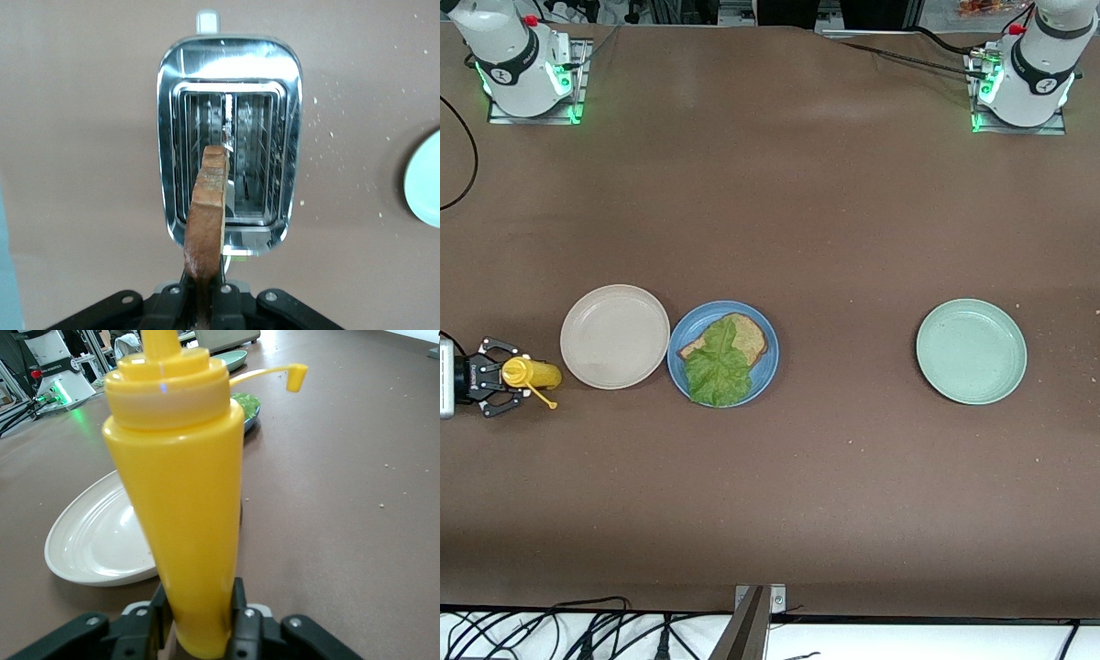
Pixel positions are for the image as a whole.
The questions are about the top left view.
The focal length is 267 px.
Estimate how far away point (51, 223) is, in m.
0.523
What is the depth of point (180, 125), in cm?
27.7
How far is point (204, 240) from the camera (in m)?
0.125
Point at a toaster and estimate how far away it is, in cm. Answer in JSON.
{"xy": [229, 140], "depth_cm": 28.0}
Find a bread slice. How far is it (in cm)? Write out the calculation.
Pixel: (206, 209)
Endpoints: (184, 235), (222, 238)
Size in pixels = sqrt((222 - 184)^2 + (238 - 235)^2) = 38 px
True size: about 1.8 cm
Distance = focal length * true size / size in pixels = 267 * 1.8 / 38 = 12.6 cm
